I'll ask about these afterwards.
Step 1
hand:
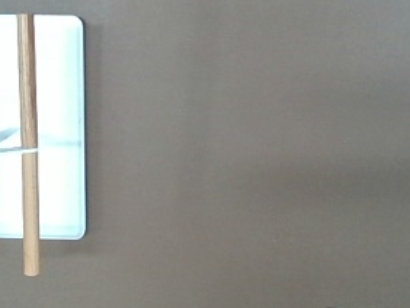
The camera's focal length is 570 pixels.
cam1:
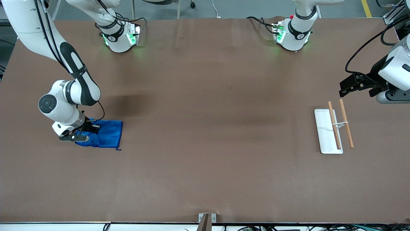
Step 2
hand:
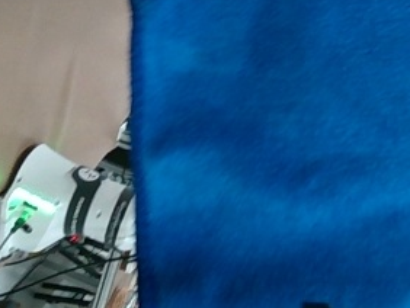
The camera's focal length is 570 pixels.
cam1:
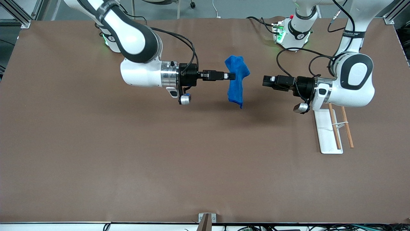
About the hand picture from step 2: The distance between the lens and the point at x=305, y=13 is 6.9 in.
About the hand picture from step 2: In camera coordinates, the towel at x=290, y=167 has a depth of 6.8 in.
